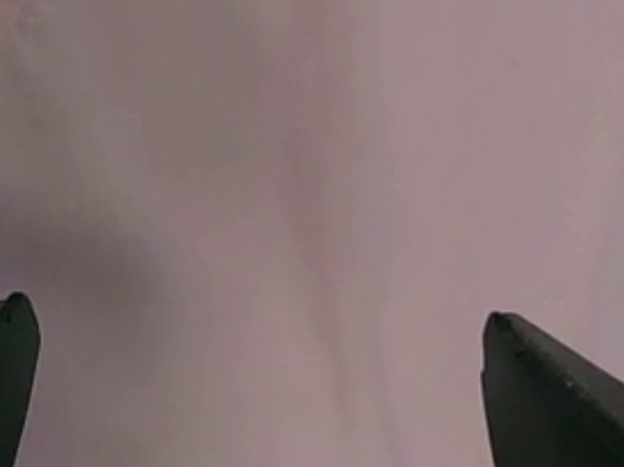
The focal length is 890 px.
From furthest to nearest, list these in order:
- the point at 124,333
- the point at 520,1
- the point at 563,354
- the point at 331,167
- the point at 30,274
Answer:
the point at 520,1 > the point at 331,167 > the point at 124,333 > the point at 30,274 > the point at 563,354

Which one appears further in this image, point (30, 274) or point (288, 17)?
point (288, 17)

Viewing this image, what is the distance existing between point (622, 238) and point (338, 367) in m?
0.159

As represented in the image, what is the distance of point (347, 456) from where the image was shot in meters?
0.322

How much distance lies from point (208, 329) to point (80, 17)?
0.328ft

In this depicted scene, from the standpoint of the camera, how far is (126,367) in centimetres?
25.2

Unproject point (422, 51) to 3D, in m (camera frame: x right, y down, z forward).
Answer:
(0.035, -0.058, 0.284)

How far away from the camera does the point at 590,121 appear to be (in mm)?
350

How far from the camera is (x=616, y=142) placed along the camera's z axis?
0.364 metres

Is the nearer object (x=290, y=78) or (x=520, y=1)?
(x=290, y=78)

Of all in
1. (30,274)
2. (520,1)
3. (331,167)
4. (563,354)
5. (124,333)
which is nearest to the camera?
(563,354)

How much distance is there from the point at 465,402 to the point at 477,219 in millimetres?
78

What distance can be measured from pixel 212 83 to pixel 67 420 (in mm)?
101

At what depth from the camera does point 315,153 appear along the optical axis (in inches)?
10.62

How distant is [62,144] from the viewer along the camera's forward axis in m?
0.219

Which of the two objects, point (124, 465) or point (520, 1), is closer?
point (124, 465)

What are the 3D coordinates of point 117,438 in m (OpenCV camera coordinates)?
(-0.056, 0.059, 0.257)

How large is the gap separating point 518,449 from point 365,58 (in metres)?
0.165

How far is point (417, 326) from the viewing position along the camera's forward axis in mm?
324

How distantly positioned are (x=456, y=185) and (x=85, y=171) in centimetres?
13.9

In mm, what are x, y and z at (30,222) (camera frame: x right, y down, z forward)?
(-70, -3, 220)

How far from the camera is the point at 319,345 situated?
0.296 meters

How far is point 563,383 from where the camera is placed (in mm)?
109
